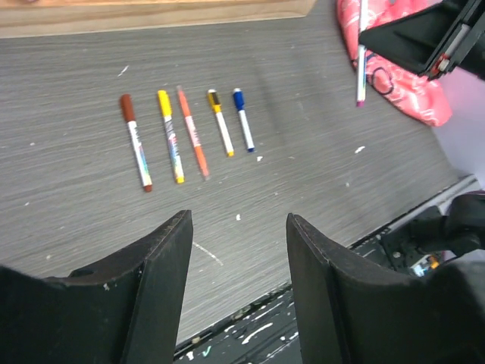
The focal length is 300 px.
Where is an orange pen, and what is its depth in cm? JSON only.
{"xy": [189, 121], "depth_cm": 44.2}
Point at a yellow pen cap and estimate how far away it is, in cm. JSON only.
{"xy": [164, 98], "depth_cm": 43.3}
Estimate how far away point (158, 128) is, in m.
0.42
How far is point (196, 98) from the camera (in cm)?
46.6
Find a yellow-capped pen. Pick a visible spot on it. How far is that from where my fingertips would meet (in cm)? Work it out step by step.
Where the fingertips would meet: pixel (238, 217), depth ≈ 14.9 cm
Yellow-capped pen: pixel (213, 96), depth ≈ 46.8 cm
Ahead = object depth − fingertip depth = 46.8 − 14.9 = 31.9 cm
Right of the fingertips ≈ -4.4 cm
Down from the fingertips ≈ -15.3 cm
Total distance = √(ahead² + right² + down²) = √(31.9² + (-4.4)² + (-15.3)²) = 35.7 cm
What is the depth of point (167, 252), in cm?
9.4
